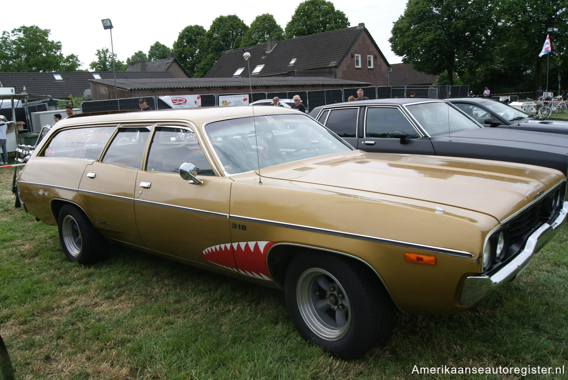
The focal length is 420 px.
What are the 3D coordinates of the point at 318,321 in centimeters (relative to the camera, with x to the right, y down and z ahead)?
(22, 85, 272)

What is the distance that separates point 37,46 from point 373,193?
209ft

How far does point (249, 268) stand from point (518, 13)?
42.0 metres

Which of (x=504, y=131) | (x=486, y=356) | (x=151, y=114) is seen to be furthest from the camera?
(x=504, y=131)

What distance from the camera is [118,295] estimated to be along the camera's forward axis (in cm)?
377

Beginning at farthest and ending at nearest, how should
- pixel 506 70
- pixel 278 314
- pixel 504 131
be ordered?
pixel 506 70, pixel 504 131, pixel 278 314

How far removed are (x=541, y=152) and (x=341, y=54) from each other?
1465 inches

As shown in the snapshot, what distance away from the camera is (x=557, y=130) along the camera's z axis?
651 cm

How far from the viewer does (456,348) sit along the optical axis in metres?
2.64

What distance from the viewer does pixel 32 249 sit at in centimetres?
503

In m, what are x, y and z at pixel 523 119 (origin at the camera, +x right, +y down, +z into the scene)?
(4.40, -1.29, 7.77)

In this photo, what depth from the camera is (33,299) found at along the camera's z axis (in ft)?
12.3

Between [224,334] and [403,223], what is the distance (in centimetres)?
154

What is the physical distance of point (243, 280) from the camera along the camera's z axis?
362 centimetres

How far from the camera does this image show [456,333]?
2791mm

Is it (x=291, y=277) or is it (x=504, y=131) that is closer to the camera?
(x=291, y=277)

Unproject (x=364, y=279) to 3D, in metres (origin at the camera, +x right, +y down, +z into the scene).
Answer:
(0.45, 0.50, 2.35)

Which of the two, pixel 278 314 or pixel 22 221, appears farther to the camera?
pixel 22 221

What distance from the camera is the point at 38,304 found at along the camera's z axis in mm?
3600

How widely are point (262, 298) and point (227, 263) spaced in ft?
1.98

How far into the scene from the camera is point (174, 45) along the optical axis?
2552 inches

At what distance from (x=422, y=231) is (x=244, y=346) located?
4.70ft

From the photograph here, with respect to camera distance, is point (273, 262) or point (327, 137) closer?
point (273, 262)
